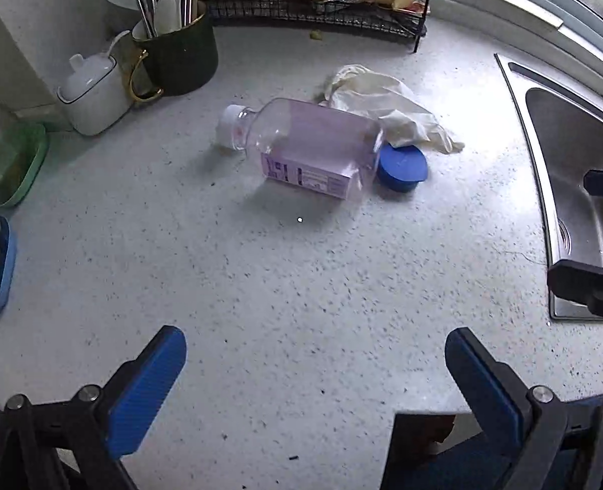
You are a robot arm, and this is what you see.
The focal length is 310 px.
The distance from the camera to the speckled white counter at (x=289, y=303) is 25 centimeters.
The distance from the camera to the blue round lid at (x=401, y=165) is 27 centimeters.
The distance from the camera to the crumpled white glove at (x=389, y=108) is 28 centimeters.
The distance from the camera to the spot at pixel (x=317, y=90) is 33 centimeters.
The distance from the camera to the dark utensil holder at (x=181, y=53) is 28 centimeters.
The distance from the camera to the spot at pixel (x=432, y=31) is 39 centimeters.
